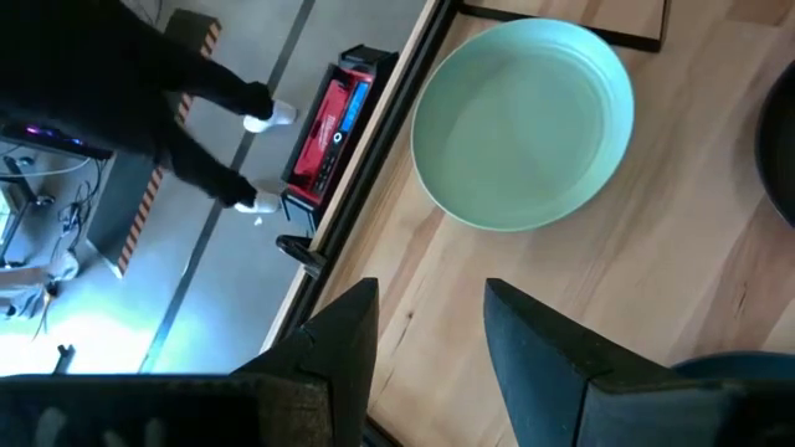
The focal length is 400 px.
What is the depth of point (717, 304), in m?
0.300
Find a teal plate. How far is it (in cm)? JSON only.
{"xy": [526, 112], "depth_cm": 39.0}
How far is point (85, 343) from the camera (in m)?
2.369
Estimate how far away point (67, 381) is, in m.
0.034
